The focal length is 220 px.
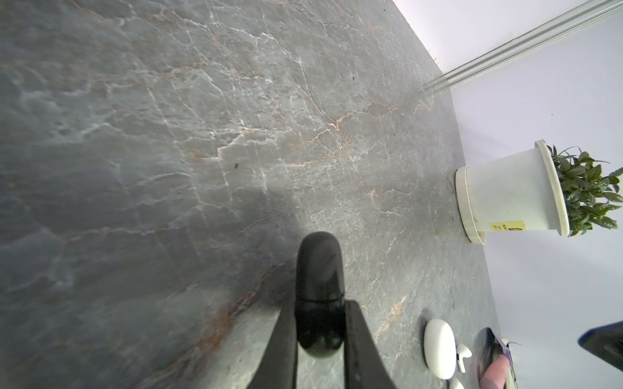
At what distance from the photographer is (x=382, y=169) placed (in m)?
0.228

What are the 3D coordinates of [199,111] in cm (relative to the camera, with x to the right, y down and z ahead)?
(-5.5, -3.6, 10.3)

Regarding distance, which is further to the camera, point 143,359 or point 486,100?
point 486,100

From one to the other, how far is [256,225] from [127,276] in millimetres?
53

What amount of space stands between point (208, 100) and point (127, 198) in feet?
0.179

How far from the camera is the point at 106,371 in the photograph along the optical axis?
0.224ft

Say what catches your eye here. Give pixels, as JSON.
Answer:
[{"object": "round black charging case", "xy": [320, 266]}]

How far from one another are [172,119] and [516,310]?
84.3 cm

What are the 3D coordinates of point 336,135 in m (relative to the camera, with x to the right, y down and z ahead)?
(0.018, -0.043, 0.180)

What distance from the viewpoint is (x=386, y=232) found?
21.1 centimetres

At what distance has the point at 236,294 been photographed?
3.95 inches

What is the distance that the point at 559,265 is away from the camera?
52.8 centimetres

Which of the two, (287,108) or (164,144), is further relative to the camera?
(287,108)

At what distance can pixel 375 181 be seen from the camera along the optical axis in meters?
0.213

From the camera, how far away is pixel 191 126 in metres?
0.099

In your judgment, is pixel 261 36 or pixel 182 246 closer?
pixel 182 246

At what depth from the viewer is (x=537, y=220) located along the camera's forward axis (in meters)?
0.379

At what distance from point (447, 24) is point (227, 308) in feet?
2.060
